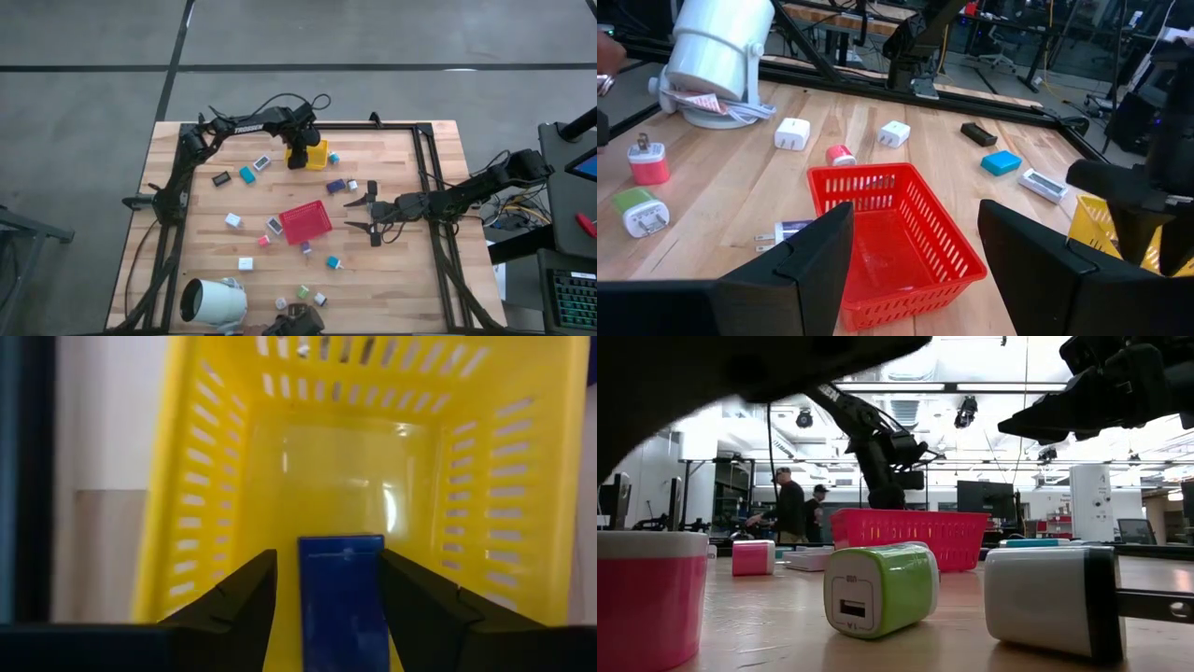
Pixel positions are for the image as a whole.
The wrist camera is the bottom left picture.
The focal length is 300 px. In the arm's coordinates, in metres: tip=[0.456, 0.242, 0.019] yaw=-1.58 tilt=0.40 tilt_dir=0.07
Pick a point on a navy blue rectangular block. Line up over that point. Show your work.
Navy blue rectangular block: at (340, 597)
Where the gripper would land: (329, 559)
Offset right in the picture: about 0.003 m
Offset up in the picture: about -0.013 m
Picture right, in the arm's axes = (cos(yaw), sin(yaw)) = (cos(-1.58), sin(-1.58)) = (-0.009, -1.000)
Picture up, in the arm's axes = (-sin(yaw), cos(yaw)) = (1.000, -0.009)
Move = offset right * picture right + offset up * picture up = 0.003 * (-0.009, -1.000) + (-0.013) * (1.000, -0.009) = (-0.013, -0.003) m
Goal = tip + move = (0.456, 0.242) + (-0.013, -0.003) = (0.443, 0.239) m
Distance to move = sqrt((-0.013)^2 + (-0.003)^2) = 0.013 m
Lined up before the move (within 0.02 m)? 0.013 < 0.02, so yes
